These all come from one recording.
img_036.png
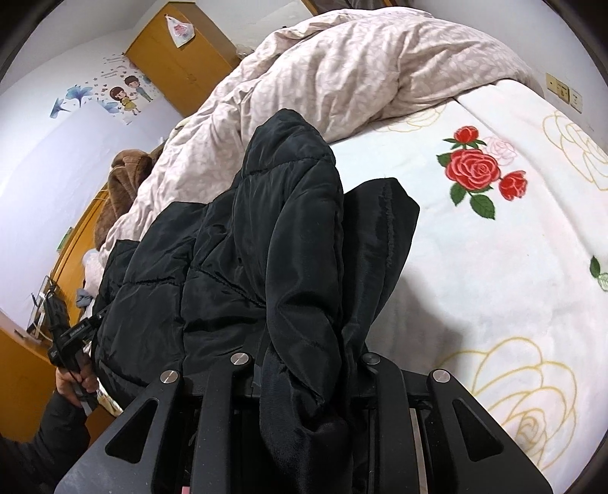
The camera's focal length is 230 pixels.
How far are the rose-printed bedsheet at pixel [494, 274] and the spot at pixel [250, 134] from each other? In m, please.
about 0.574 m
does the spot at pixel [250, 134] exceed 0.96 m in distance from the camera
no
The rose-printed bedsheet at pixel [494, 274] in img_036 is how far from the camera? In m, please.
about 0.186 m
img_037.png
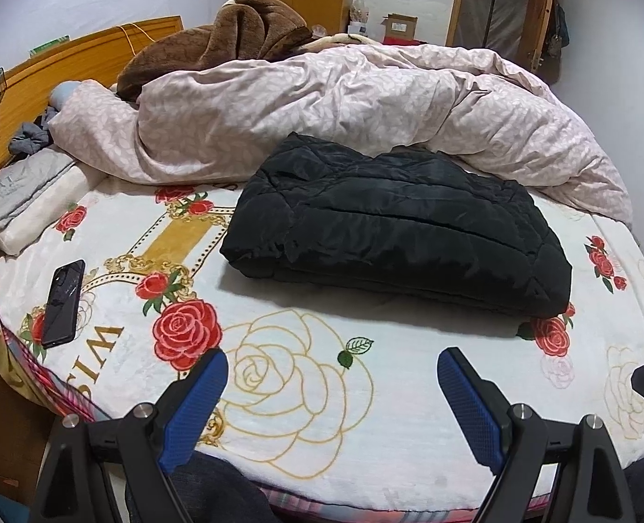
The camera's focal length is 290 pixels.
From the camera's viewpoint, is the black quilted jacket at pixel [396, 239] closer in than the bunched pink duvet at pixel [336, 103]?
yes
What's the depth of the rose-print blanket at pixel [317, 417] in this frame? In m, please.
about 0.259 m
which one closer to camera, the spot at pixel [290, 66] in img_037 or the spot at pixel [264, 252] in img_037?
the spot at pixel [264, 252] in img_037
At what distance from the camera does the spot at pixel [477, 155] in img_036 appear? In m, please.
about 0.256 m
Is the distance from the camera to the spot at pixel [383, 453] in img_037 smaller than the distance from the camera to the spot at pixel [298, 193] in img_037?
yes
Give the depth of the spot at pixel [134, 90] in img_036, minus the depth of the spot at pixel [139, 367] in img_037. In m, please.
1.168 m
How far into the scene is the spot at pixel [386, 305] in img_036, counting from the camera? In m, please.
about 0.250 m
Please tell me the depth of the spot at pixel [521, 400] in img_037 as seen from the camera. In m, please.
about 0.267 m
